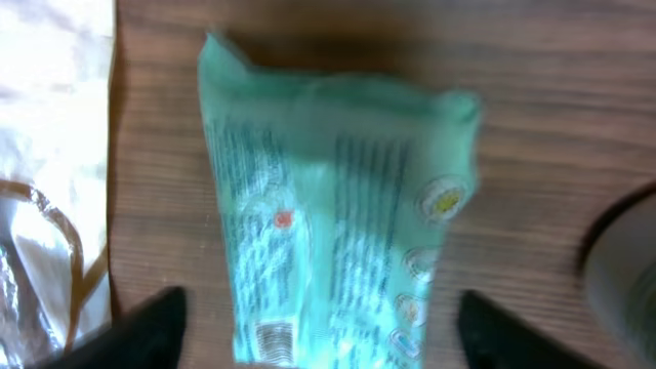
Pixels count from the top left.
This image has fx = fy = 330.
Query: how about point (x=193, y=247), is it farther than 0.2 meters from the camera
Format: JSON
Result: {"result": false}
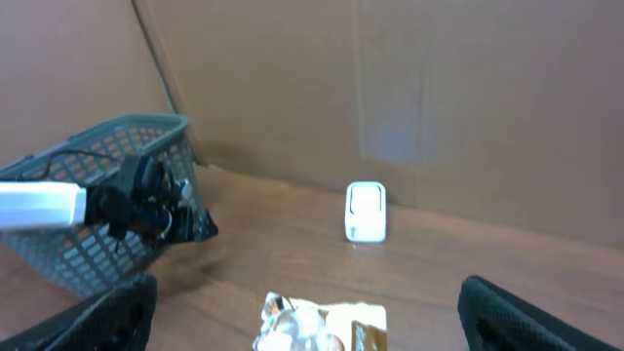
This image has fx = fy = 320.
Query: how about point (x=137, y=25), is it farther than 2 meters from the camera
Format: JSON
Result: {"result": false}
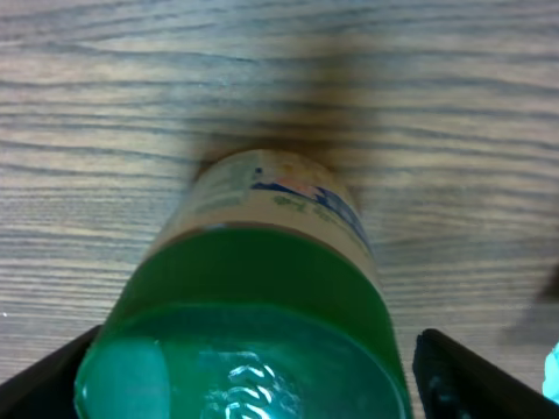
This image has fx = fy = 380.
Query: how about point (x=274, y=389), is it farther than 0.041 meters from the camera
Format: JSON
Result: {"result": true}
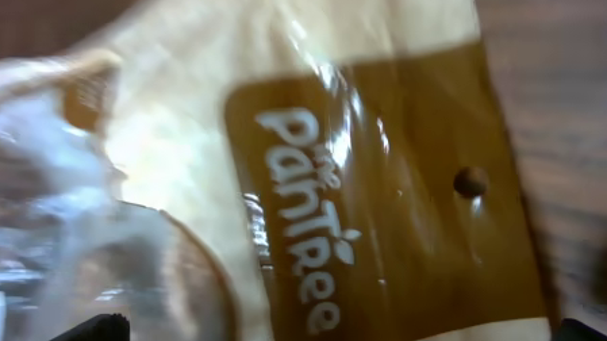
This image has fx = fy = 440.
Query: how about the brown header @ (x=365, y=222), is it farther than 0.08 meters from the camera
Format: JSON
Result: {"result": true}
